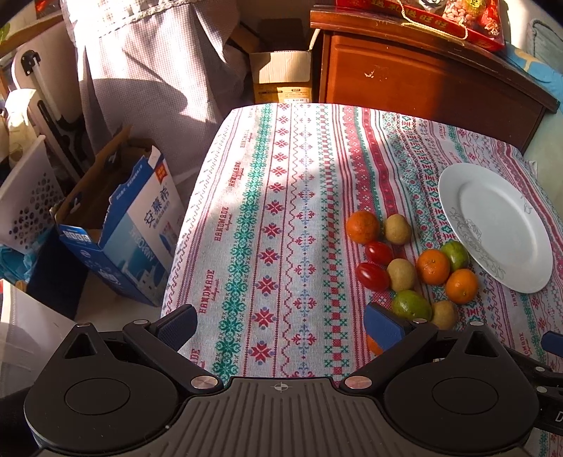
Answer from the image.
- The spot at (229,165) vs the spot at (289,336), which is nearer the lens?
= spot at (289,336)
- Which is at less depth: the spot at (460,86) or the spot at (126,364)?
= spot at (126,364)
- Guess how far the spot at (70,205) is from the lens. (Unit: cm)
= 32.9
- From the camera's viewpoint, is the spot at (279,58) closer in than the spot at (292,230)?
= no
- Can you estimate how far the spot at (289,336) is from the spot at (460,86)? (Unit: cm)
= 45.0
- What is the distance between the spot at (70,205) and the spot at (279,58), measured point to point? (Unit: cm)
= 47.4
